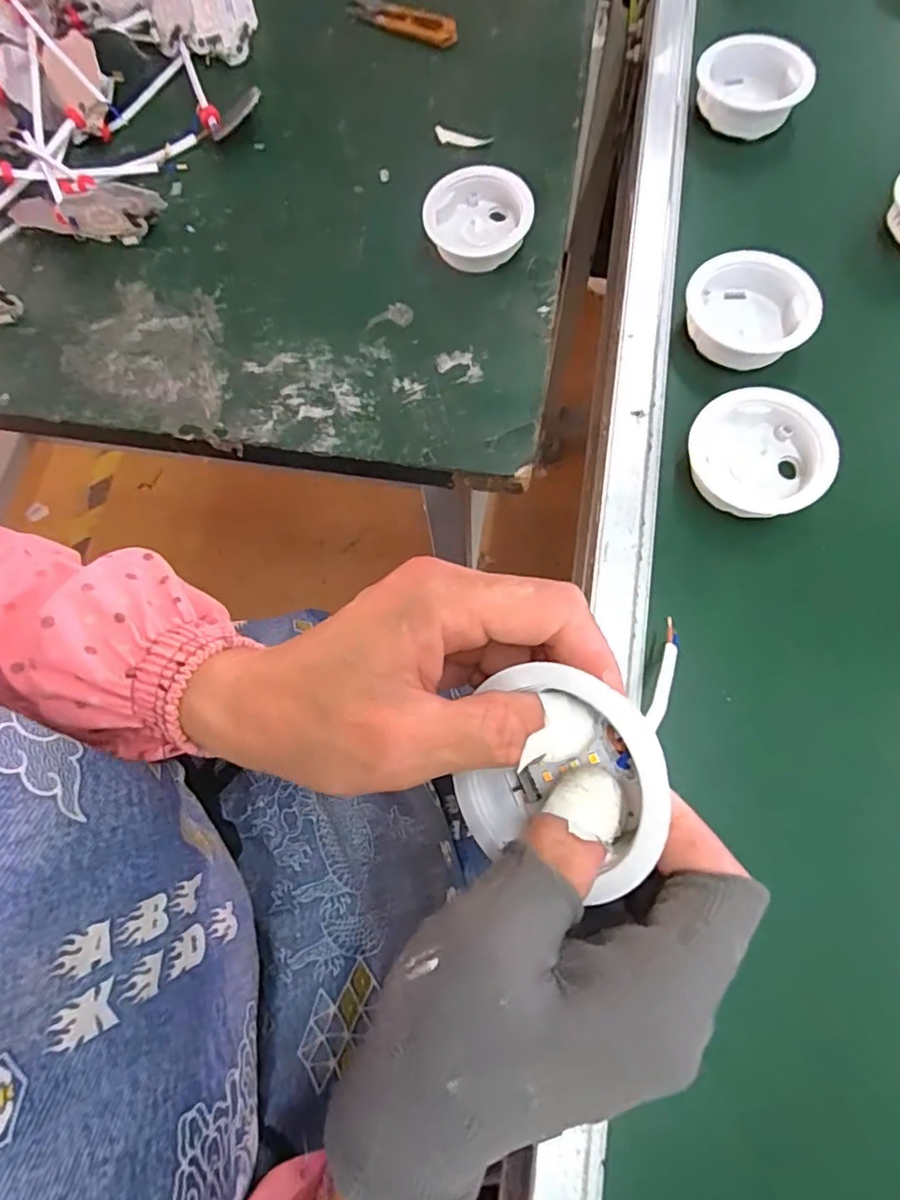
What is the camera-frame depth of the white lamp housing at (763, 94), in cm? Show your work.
Opposite edges: (695, 79), (816, 79)
Real size across the view ~ 8.2 cm
Apparent size = 816 - 695 = 121 px
Focal length ~ 590 px
Distance from the camera = focal length * real size / apparent size = 590 * 8.2 / 121 = 40.0 cm
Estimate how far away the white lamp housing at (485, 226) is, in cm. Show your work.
Opposite edges: (421, 217), (534, 217)
Real size across the view ~ 7.8 cm
Apparent size = 534 - 421 = 113 px
Distance from the camera = focal length * real size / apparent size = 590 * 7.8 / 113 = 40.7 cm
